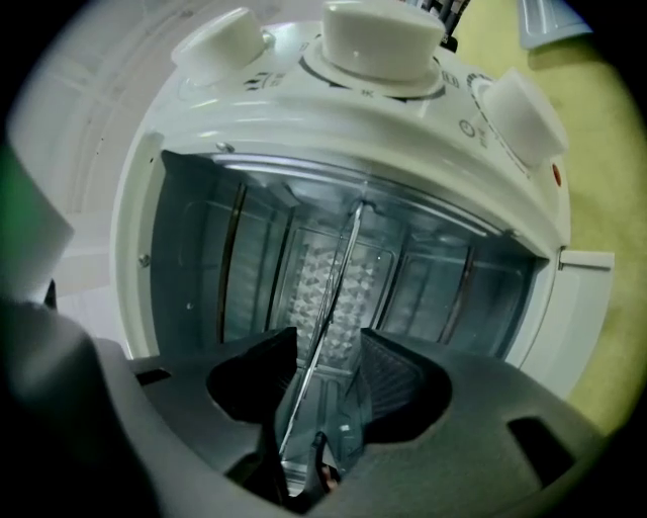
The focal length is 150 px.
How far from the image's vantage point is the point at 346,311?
0.982 feet

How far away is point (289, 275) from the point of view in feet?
0.962

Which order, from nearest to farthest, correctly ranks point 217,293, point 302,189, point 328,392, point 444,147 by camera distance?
point 444,147, point 302,189, point 217,293, point 328,392

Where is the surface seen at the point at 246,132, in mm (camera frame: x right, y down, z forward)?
(-25, -39, 38)

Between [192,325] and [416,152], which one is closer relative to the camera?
[416,152]

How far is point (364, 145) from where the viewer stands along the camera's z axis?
0.035 metres

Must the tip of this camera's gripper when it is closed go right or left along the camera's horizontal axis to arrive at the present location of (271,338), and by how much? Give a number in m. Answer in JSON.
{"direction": "left", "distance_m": 0.023}

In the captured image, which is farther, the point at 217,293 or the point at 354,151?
the point at 217,293

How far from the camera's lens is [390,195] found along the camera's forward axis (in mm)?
65

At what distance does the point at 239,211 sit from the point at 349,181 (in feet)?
0.286

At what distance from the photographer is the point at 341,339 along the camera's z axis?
0.305 m

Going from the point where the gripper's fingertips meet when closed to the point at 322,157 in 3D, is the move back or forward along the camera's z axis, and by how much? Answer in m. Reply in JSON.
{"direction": "back", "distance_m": 0.062}

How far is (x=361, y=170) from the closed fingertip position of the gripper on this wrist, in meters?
0.103

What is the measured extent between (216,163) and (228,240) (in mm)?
63

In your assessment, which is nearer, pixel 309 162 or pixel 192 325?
pixel 309 162

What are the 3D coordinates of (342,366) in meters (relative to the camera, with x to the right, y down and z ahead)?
(0.039, 0.256, 0.307)

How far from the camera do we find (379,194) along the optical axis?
68 millimetres

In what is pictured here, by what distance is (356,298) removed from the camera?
29.5 cm

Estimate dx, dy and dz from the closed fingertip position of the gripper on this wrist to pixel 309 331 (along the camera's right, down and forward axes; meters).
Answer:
(-0.026, 0.109, 0.201)

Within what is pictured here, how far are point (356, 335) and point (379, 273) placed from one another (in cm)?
14.0

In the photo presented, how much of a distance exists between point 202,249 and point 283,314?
0.241 meters

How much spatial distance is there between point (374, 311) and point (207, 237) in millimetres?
295

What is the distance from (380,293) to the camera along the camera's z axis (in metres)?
0.286

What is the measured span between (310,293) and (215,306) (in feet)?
0.649

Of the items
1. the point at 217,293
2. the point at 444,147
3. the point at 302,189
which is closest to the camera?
the point at 444,147

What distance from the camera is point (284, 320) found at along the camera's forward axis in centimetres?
30.5

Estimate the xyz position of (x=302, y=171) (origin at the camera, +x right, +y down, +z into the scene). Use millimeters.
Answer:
(-10, -38, 64)
